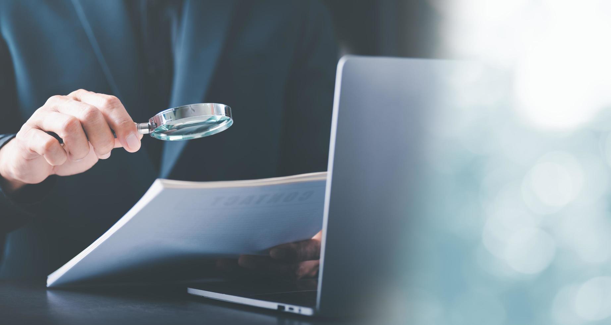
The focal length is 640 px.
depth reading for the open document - 601 mm
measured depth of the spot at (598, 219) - 898 mm
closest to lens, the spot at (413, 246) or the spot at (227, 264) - The spot at (413, 246)
